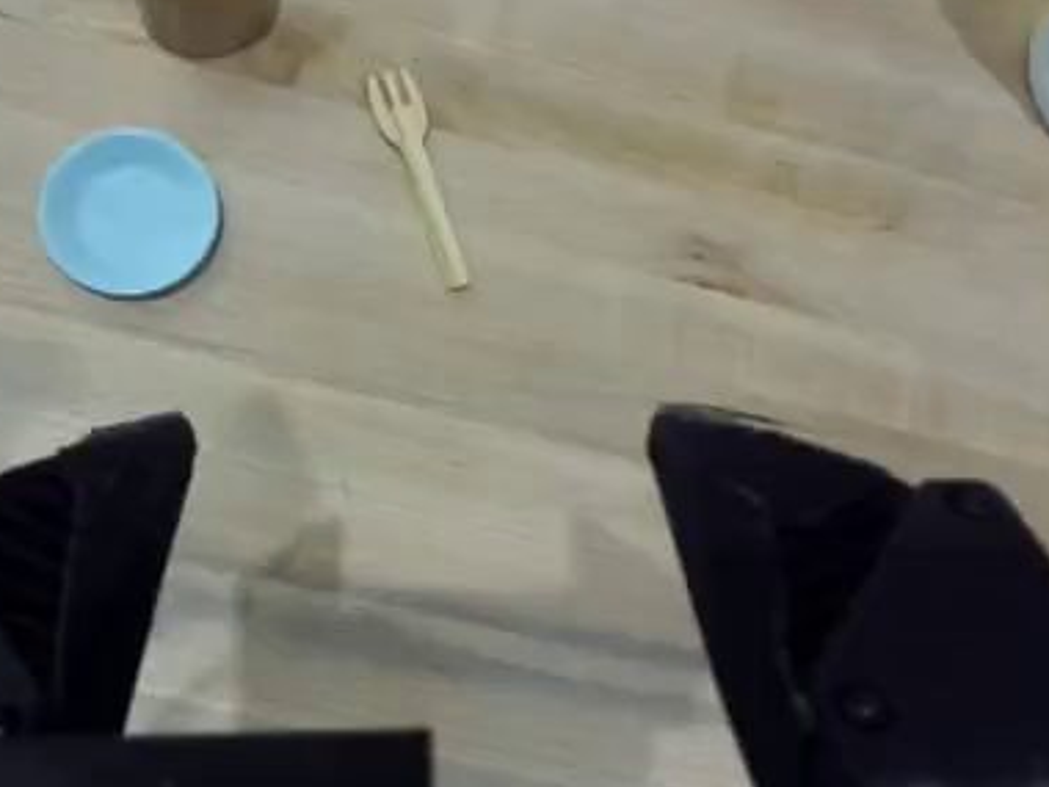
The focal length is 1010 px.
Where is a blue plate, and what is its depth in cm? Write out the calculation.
Pixel: (128, 194)
Edge pixels: (40, 214), (219, 214)
Size in the image = 219 - 40 = 179 px
Real size ≈ 7.8 cm
Depth = focal length × real size / size in the image = 1010 × 7.8 / 179 = 44.0 cm
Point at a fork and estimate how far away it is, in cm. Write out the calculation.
Pixel: (396, 100)
Edge pixels: (385, 69), (458, 289)
Size in the image = √((458 - 385)² + (289 - 69)²) = 232 px
Real size ≈ 11.5 cm
Depth = focal length × real size / size in the image = 1010 × 11.5 / 232 = 50.1 cm
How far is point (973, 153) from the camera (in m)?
0.529
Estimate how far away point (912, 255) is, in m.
0.511
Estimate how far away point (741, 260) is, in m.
0.497
